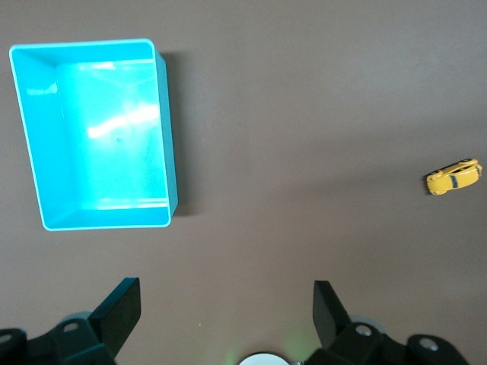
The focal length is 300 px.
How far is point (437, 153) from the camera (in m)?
0.608
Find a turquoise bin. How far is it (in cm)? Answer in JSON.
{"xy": [93, 99], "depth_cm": 59.4}
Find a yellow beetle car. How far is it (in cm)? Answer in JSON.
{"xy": [459, 175], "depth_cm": 58.1}
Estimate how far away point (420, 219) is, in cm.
63.7
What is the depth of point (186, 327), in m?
0.697
